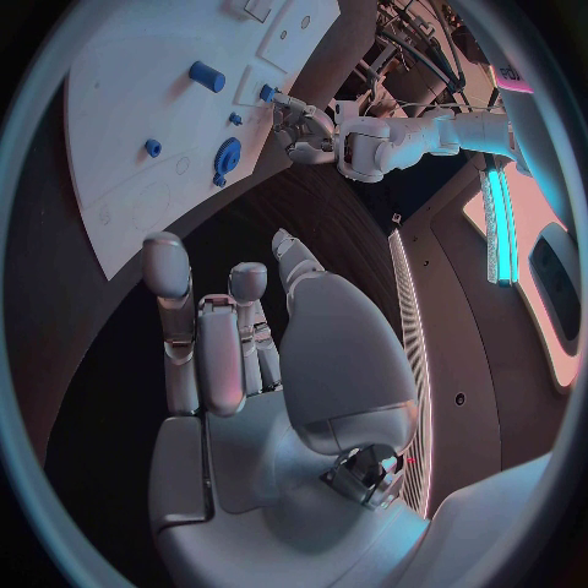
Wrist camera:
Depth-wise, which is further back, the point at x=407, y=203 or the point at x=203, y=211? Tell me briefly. The point at x=407, y=203, I'd say.
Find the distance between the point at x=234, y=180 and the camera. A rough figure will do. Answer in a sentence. I'd say 34 cm.
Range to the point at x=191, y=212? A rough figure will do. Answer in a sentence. The depth is 29 cm.
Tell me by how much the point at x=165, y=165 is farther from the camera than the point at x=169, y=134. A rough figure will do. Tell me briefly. 3 cm more distance.
